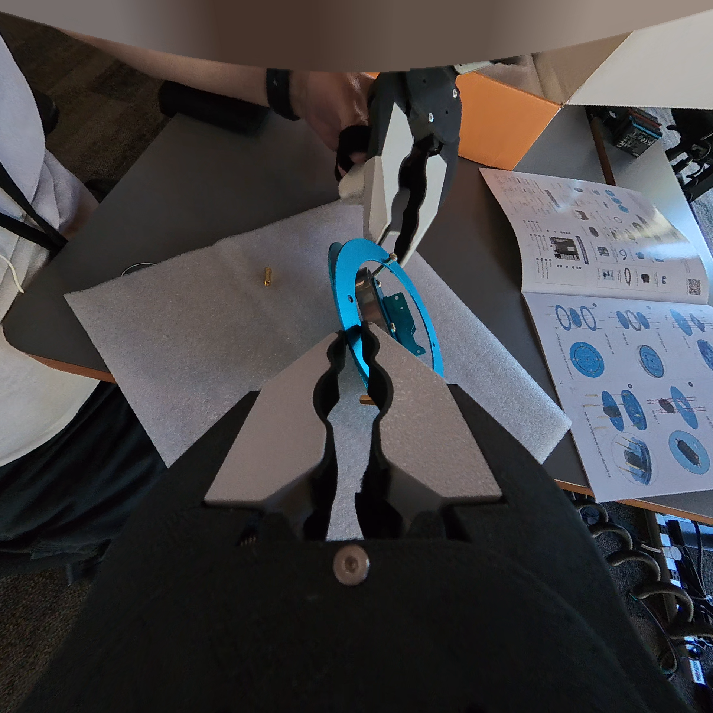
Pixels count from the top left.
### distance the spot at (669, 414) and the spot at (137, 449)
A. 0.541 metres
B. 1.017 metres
A.

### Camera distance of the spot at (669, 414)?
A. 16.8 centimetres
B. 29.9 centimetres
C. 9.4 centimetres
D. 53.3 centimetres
B.

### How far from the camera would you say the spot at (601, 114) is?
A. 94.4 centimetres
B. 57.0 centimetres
B.

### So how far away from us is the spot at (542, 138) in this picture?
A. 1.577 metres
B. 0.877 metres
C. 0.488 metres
C.

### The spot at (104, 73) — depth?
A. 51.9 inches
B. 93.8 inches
A.

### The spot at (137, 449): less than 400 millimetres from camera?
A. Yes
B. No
A.

